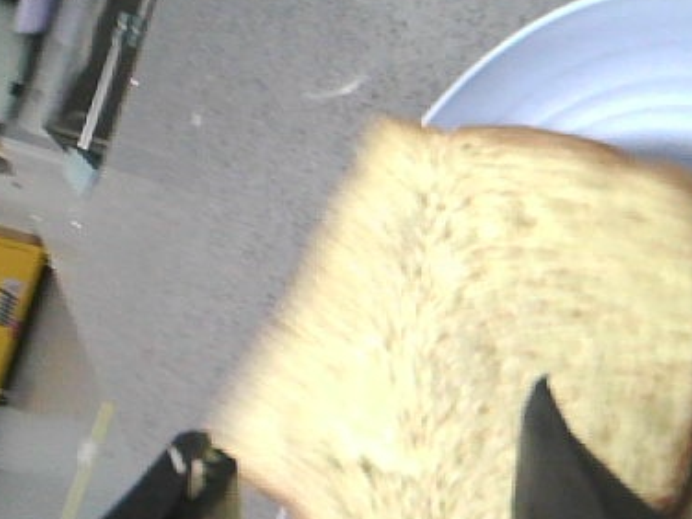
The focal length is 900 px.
Query: Let me know the depth of point (x=475, y=376). Answer in cm.
Result: 18.7
Query: Let me know the depth of point (x=624, y=100). Answer in cm.
Result: 23.3
Query: Let me know the depth of point (x=610, y=45). Answer in cm.
Result: 23.0
Query: Let me know the depth of point (x=459, y=444). Answer in cm.
Result: 18.5
